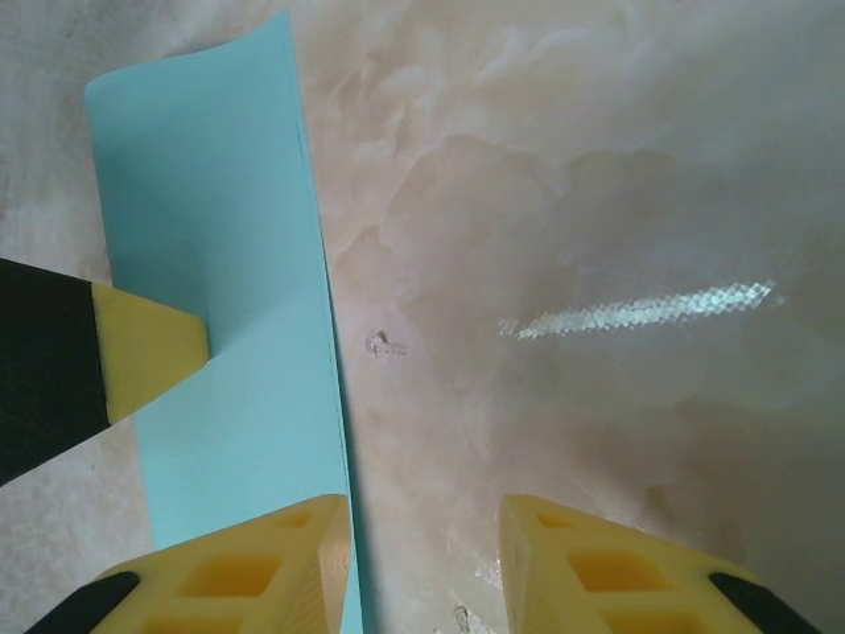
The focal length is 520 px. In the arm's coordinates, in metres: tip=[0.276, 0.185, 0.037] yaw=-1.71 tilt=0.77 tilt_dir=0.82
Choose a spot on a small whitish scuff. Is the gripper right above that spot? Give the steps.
Small whitish scuff: at (670, 309)
Where the gripper would land: (508, 475)
Offset right in the picture ≈ 0.034 m
Offset up in the picture ≈ 0.038 m
Picture right, in the arm's axes = (cos(yaw), sin(yaw)) = (cos(-1.71), sin(-1.71)) = (-0.139, -0.990)
Picture up, in the arm's axes = (-sin(yaw), cos(yaw)) = (0.990, -0.139)
Move = offset right · picture right + offset up · picture up = 0.034 · (-0.139, -0.990) + 0.038 · (0.990, -0.139) = (0.033, -0.039) m
Target = tip + move = (0.276, 0.185) + (0.033, -0.039) = (0.309, 0.146) m
Length of the move = √(0.033² + (-0.039)²) = 0.051 m
Lined up (within 0.02 m)? 0.051 ≥ 0.02, so no
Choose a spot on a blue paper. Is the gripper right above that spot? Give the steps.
Blue paper: at (209, 198)
Where the gripper would land: (508, 475)
Offset right in the picture ≈ -0.118 m
Offset up in the picture ≈ 0.076 m
Picture right, in the arm's axes = (cos(yaw), sin(yaw)) = (cos(-1.71), sin(-1.71)) = (-0.139, -0.990)
Picture up, in the arm's axes = (-sin(yaw), cos(yaw)) = (0.990, -0.139)
Move = offset right · picture right + offset up · picture up = -0.118 · (-0.139, -0.990) + 0.076 · (0.990, -0.139) = (0.092, 0.106) m
Target = tip + move = (0.276, 0.185) + (0.092, 0.106) = (0.368, 0.291) m
Length of the move = √(0.092² + 0.106²) = 0.140 m
Lined up (within 0.02 m)? 0.140 ≥ 0.02, so no
